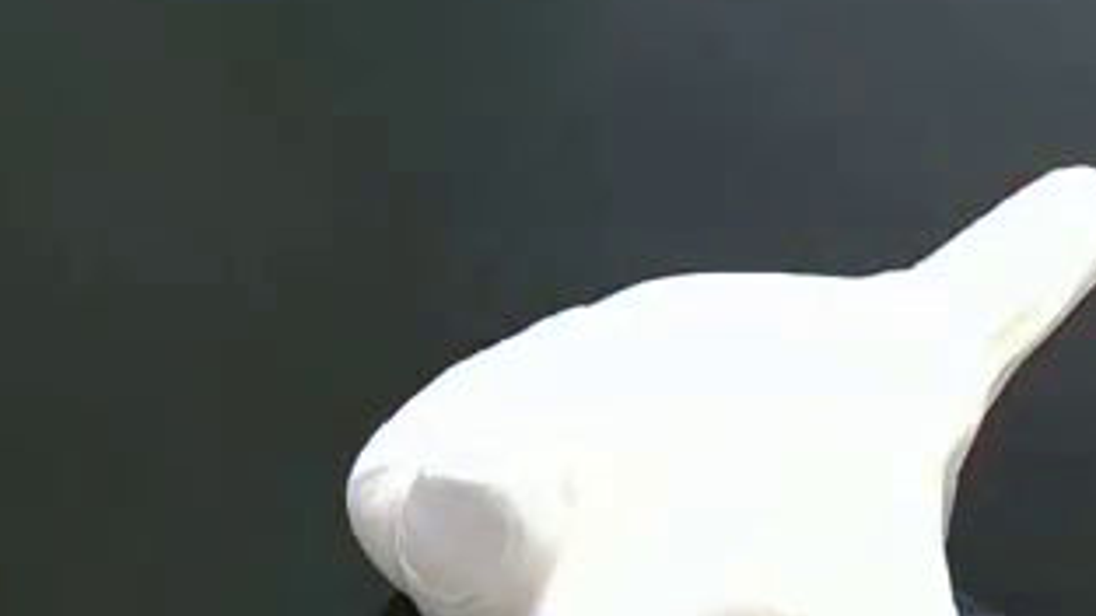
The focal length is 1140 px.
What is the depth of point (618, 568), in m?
0.08
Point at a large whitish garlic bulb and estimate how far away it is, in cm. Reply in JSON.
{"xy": [656, 495], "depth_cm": 8.7}
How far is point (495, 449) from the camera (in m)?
0.09
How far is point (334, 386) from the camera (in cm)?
14.2
